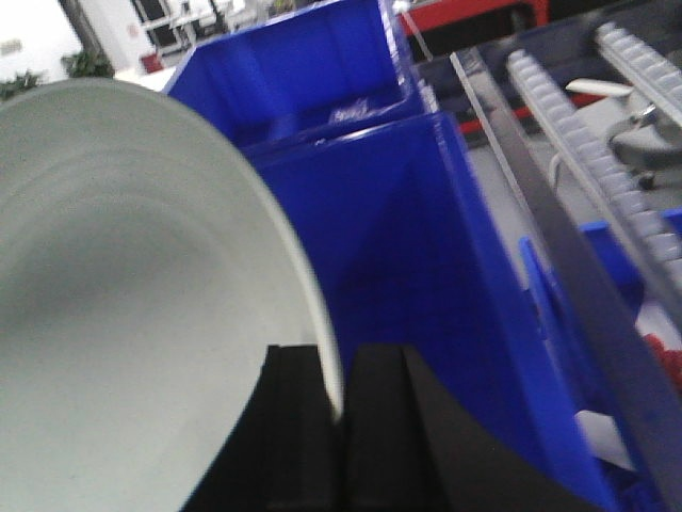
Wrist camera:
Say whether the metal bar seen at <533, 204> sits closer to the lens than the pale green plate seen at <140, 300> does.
No
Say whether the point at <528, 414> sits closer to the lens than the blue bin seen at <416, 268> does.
Yes
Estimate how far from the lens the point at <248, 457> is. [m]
0.076 meters
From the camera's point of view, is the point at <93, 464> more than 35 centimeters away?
No
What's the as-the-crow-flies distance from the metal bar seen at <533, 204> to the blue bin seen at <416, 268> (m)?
0.174 meters
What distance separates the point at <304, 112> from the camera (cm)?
89.1 centimeters
